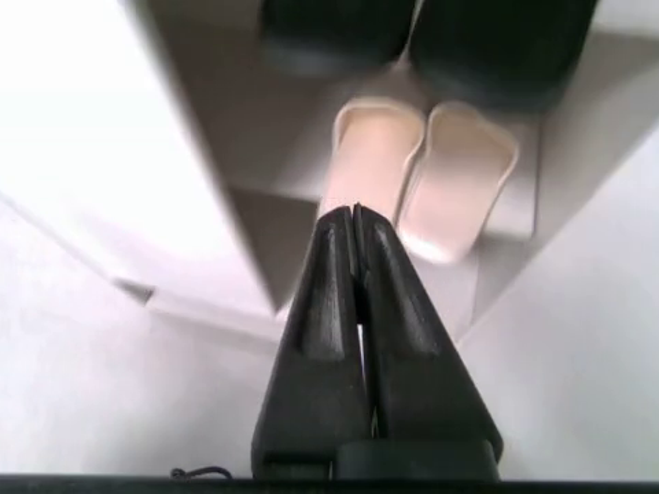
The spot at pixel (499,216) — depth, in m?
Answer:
0.404 meters.
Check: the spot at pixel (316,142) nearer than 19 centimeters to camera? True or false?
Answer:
False.
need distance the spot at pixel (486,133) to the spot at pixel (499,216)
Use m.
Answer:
0.074 meters.
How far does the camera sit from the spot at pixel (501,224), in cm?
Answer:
40.9 centimeters.
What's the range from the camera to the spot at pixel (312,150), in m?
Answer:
0.451 meters.
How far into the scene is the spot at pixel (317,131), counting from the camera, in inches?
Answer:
18.2 inches.
